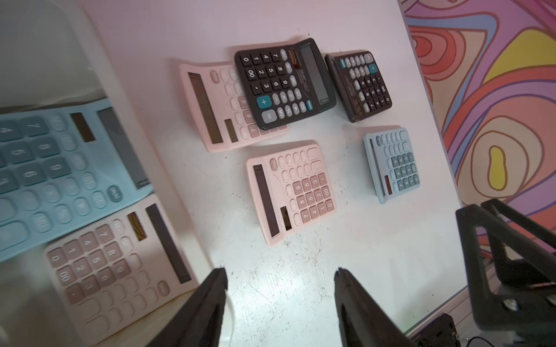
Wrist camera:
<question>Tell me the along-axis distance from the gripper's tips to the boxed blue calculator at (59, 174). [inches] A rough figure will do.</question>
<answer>4 in forward.</answer>
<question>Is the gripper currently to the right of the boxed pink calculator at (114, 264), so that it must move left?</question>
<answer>Yep</answer>
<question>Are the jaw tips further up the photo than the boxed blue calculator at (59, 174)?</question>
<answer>Nope.</answer>
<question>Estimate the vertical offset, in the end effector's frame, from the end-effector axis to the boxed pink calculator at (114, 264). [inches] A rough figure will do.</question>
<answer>Move the gripper 4 in down.</answer>
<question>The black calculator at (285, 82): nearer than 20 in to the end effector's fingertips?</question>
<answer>Yep</answer>
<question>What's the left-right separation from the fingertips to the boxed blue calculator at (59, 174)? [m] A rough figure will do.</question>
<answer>Approximately 0.22 m to the left.</answer>
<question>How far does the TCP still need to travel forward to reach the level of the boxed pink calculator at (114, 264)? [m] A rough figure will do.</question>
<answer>0.09 m.</answer>
